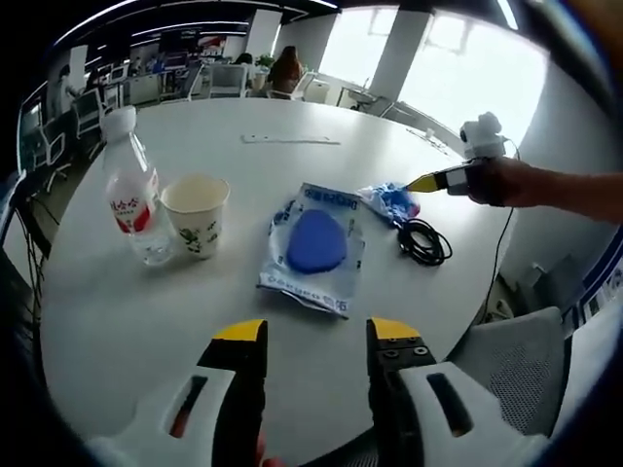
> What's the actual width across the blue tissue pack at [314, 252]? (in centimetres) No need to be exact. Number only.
12
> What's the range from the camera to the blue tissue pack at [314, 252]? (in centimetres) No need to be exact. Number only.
25
